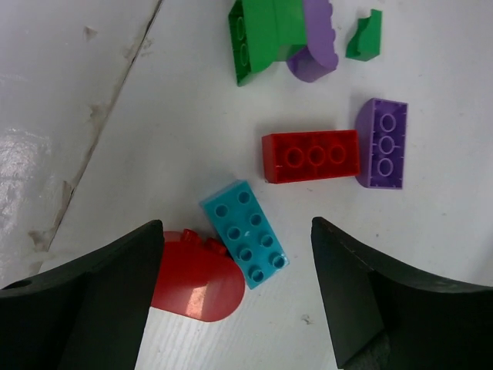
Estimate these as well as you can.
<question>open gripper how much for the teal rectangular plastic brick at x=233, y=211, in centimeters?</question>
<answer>3.1 centimeters</answer>
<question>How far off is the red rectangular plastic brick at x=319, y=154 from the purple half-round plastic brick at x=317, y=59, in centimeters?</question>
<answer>6.0 centimeters</answer>
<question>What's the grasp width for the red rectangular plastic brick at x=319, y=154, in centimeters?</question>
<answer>3.1 centimeters</answer>
